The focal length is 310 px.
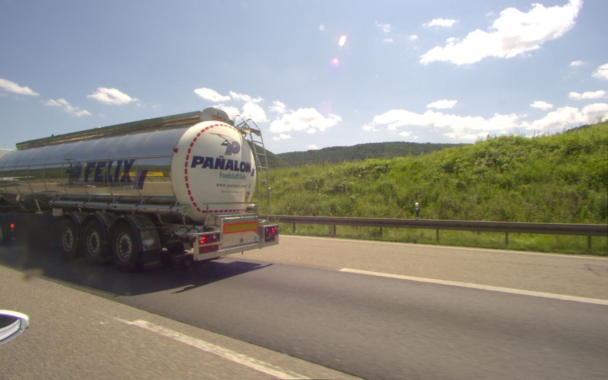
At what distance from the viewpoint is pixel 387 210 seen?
1497 cm

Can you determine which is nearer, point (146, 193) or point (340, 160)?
point (146, 193)

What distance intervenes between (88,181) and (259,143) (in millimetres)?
4532

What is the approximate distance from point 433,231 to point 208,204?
31.3 feet

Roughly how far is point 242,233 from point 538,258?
7.41 m

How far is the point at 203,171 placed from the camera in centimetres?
562

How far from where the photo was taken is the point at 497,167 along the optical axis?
14869 millimetres

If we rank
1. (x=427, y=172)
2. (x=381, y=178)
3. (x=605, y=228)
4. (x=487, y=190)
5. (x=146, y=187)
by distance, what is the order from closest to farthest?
(x=146, y=187) < (x=605, y=228) < (x=487, y=190) < (x=427, y=172) < (x=381, y=178)

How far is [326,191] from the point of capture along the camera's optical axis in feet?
59.9

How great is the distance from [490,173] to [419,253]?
8502 millimetres

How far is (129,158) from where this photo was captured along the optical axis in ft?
22.2

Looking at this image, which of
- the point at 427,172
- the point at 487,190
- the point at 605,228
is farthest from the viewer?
the point at 427,172

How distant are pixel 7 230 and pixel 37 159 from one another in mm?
3040

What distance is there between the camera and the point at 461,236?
10.9 m

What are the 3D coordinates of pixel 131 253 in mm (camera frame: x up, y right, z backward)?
(-1159, -3591, -6466)

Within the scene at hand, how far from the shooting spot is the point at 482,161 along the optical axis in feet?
51.1

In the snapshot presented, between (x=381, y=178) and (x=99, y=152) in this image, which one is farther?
(x=381, y=178)

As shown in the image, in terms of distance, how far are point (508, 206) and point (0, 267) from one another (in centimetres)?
1602

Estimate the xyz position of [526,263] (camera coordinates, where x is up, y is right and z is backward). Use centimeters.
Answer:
(-152, 514, -720)

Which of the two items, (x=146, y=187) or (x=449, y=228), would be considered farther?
(x=449, y=228)

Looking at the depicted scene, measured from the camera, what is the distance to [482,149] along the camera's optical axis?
1644 centimetres

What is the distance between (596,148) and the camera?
13.9 metres

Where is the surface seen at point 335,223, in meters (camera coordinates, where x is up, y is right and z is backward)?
(-1.09, 1.26, -12.71)
